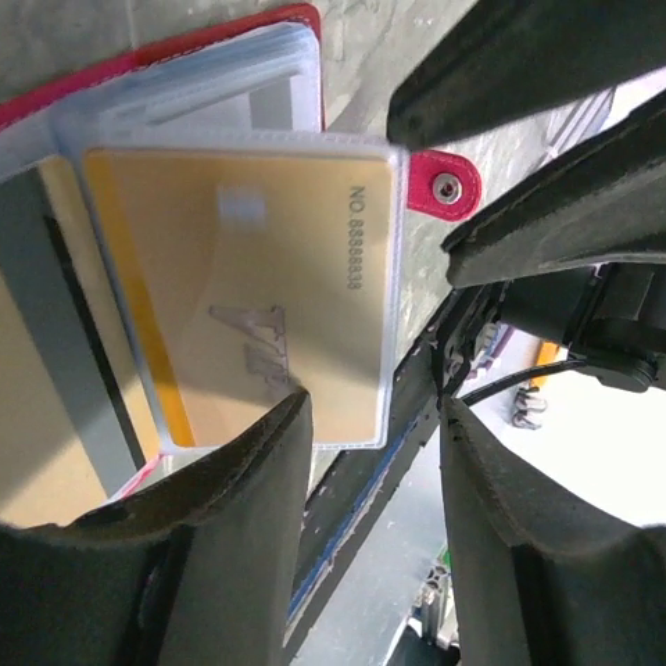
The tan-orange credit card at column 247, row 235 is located 5.4 centimetres from the end effector's fingertips.
